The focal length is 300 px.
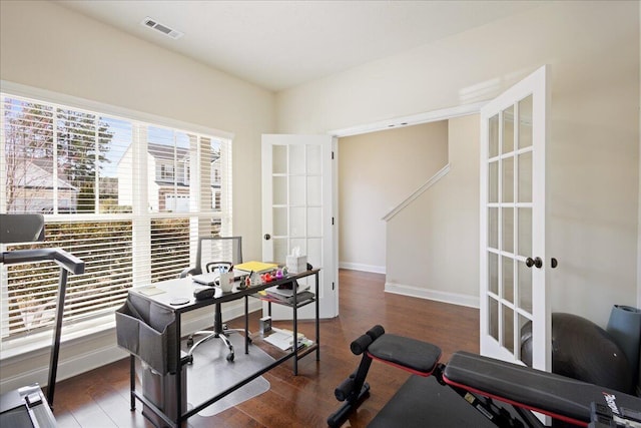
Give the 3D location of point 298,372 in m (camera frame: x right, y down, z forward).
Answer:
(-0.17, 1.25, 2.35)

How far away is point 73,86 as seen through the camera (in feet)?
7.66

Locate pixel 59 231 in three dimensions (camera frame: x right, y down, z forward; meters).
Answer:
(-2.04, 0.13, 2.32)

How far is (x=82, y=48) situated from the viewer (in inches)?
93.4

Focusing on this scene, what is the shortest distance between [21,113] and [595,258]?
14.0ft

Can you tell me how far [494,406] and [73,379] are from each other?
288cm

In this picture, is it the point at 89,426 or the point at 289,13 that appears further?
the point at 289,13

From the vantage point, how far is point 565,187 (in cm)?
220

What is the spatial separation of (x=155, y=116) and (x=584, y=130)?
3.55m

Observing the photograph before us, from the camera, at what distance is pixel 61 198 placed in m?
2.33

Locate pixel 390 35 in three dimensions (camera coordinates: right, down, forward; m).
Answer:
(0.64, -1.63, 2.71)

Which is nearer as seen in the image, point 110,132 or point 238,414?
point 238,414

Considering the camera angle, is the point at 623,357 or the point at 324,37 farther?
the point at 324,37

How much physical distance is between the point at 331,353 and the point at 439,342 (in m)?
1.09

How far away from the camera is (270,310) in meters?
3.26

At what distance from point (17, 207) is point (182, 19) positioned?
1.90 m

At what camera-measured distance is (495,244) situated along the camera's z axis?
7.90 feet

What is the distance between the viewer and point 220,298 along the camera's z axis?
70.4 inches

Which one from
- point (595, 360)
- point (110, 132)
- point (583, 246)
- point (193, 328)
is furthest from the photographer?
point (193, 328)

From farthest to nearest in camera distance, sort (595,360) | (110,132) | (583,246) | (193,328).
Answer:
1. (193,328)
2. (110,132)
3. (583,246)
4. (595,360)

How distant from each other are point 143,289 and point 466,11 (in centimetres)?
315

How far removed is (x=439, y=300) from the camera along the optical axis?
13.8 ft

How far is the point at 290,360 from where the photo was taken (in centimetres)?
254
